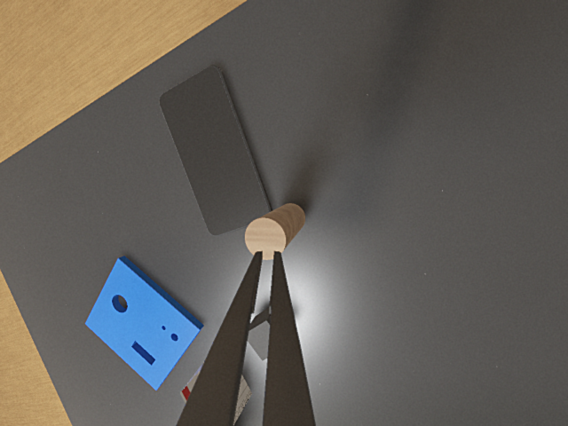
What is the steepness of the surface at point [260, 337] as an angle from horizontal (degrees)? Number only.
0
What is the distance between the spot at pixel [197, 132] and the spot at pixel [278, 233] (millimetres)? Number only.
149
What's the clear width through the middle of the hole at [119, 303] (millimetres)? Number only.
25
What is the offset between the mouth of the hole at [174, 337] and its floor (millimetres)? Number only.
7
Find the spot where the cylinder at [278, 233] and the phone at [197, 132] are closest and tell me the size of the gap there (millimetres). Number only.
4
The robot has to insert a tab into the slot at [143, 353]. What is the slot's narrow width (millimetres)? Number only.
13
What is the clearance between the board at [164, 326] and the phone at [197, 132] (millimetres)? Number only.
105
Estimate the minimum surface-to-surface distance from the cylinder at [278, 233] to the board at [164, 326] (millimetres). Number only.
159
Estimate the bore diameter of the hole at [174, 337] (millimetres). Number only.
11
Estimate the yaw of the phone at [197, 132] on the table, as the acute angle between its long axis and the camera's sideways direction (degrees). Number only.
70
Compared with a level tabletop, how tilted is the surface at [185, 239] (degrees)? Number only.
0
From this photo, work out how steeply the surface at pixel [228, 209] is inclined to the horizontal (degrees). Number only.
0
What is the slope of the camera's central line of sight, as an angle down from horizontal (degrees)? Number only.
72
